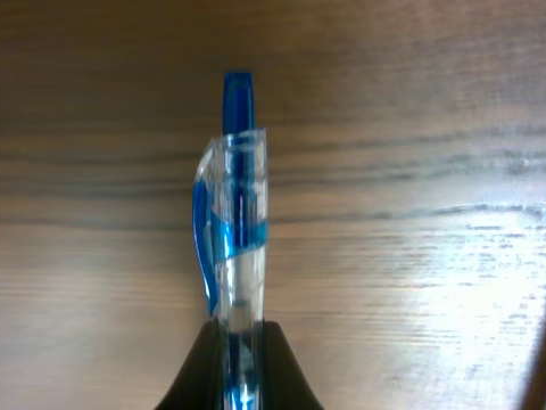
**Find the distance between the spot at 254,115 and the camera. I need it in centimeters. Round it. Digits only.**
9

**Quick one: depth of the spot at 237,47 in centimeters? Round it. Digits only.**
8

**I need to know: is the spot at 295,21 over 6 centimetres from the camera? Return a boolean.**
True

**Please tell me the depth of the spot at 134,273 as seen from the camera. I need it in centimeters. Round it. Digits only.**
11

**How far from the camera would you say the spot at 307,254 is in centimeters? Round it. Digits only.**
10

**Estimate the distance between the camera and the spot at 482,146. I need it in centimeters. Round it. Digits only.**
9

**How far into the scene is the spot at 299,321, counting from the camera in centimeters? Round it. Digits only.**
11

